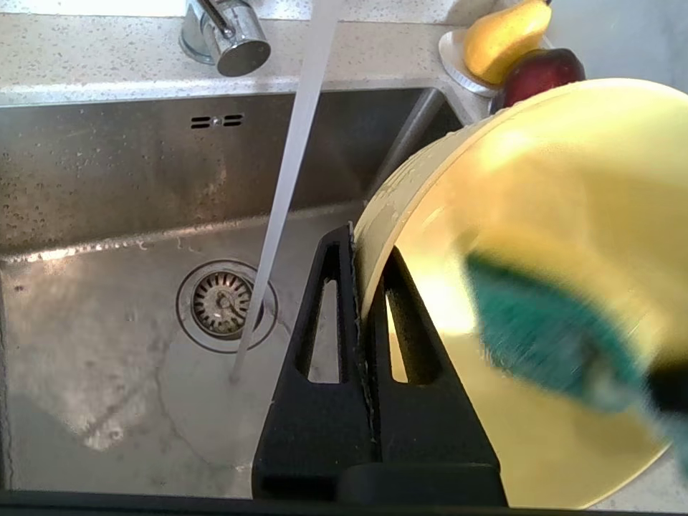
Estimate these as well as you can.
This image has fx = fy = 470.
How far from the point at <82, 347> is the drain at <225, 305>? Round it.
Close to 16 centimeters.

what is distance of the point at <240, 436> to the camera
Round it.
Around 47 centimeters.

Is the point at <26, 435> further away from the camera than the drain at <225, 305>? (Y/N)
N

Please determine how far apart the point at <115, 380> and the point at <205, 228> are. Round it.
Estimated: 21 centimeters.

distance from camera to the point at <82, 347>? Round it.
Depth: 46 centimeters.

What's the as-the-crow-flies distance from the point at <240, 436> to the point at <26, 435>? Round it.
About 20 centimeters.

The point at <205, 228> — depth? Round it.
Estimated at 56 centimeters.

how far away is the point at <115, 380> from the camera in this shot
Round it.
Depth: 45 centimeters.

